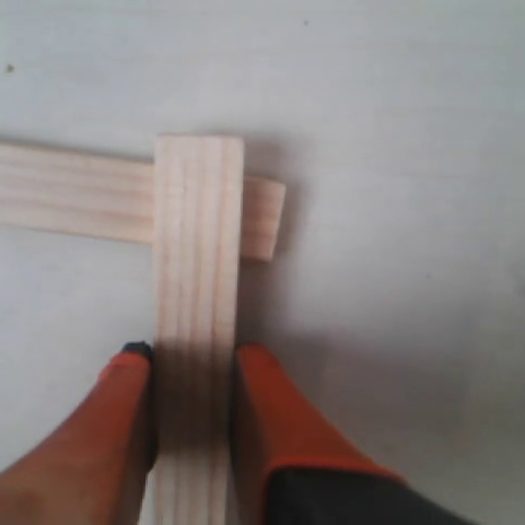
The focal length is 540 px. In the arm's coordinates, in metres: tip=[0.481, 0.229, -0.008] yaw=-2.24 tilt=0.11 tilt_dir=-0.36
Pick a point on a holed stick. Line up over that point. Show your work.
Holed stick: pixel (1, 179)
Where the gripper would land: (195, 382)
Gap right in the picture ≈ -0.041 m
Gap up in the picture ≈ 0.044 m
Picture right, in the arm's axes = (cos(yaw), sin(yaw)) = (cos(-2.24), sin(-2.24)) = (-0.620, -0.784)
Picture up, in the arm's axes = (-sin(yaw), cos(yaw)) = (0.784, -0.620)
Move = gap right × picture right + gap up × picture up = -0.041 × (-0.620, -0.784) + 0.044 × (0.784, -0.620) = (0.060, 0.005) m
Goal = tip + move = (0.481, 0.229) + (0.060, 0.005) = (0.541, 0.234) m
Length of the move = √(0.060² + 0.005²) = 0.060 m
Lined up to begin with (within 0.02 m)? 0.060 ≥ 0.02, so no
